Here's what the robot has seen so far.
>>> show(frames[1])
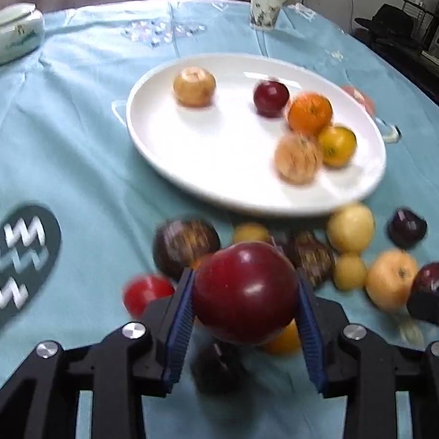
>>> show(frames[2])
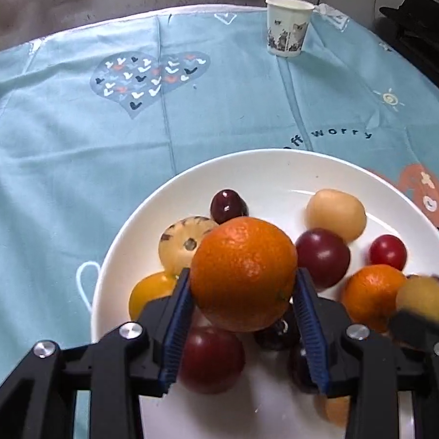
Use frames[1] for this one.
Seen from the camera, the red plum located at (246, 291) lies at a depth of 0.093 m.
